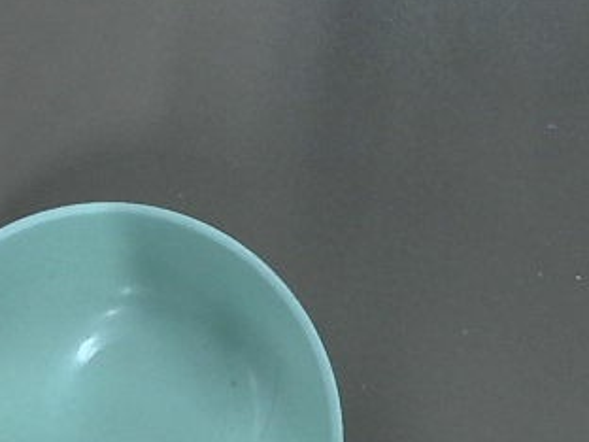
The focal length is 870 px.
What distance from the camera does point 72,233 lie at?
0.26 m

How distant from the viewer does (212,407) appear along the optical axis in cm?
29.4

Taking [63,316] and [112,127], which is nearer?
[63,316]

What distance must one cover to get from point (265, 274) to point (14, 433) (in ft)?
0.34

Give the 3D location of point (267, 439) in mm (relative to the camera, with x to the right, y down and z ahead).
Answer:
(-9, 72, 287)

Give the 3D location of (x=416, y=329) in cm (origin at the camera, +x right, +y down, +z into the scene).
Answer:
(4.2, 3.7, 29.8)

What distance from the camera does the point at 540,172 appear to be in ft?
0.99

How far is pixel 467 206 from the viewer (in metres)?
0.30

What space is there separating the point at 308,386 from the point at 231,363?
0.04 m

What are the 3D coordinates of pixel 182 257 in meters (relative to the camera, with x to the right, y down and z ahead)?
(-0.035, 0.011, 0.270)

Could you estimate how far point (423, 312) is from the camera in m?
0.30

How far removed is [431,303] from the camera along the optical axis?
0.30 m

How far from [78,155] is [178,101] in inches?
1.57

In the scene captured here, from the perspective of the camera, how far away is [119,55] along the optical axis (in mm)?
312

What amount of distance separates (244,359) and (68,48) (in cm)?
12.7

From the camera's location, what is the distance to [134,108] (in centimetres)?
31.0

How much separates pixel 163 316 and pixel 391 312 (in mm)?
78

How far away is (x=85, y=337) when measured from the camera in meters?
0.29

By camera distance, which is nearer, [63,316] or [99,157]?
[63,316]

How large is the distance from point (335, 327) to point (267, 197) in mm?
51
